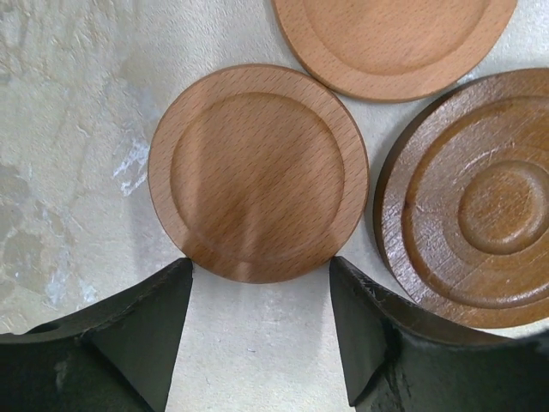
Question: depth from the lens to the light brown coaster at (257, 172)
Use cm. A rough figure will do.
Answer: 13

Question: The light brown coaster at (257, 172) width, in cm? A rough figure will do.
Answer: 9

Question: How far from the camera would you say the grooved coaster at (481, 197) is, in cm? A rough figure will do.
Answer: 14

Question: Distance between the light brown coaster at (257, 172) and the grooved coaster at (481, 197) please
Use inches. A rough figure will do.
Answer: 4

